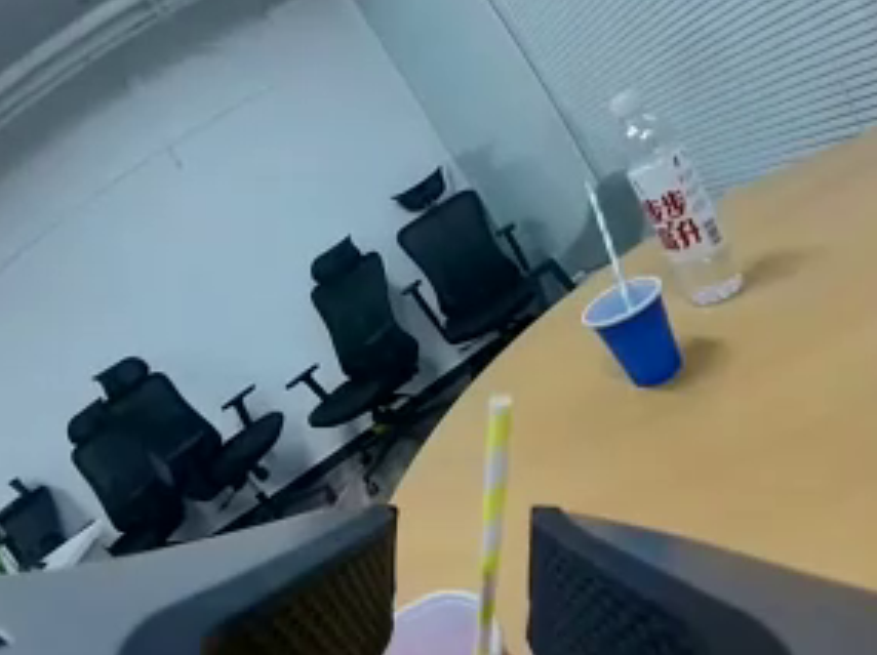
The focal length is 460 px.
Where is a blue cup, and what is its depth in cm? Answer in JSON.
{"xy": [632, 321], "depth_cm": 36.2}
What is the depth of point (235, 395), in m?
2.495
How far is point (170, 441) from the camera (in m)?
2.164
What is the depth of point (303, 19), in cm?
250.5
